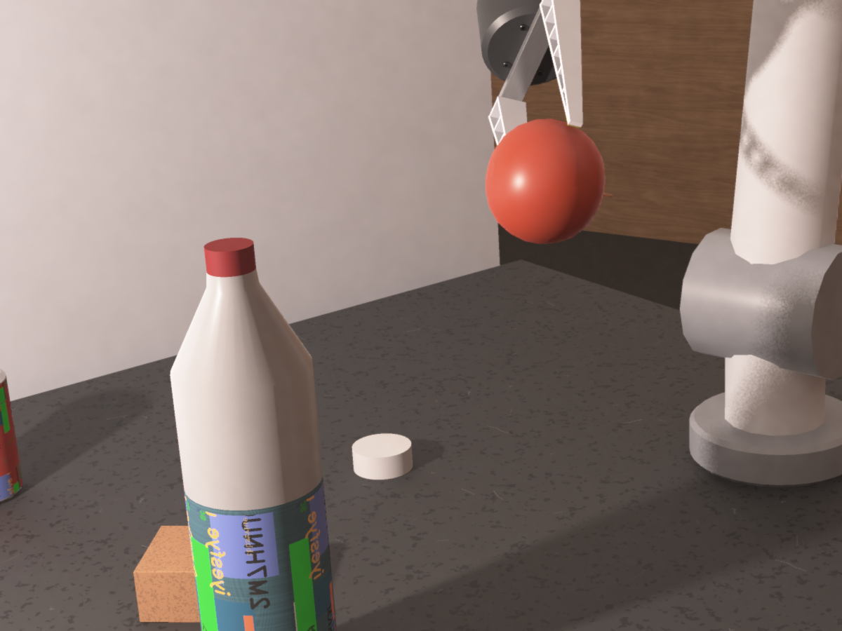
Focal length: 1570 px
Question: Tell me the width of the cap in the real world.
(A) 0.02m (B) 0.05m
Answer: B

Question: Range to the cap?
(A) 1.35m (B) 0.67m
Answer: A

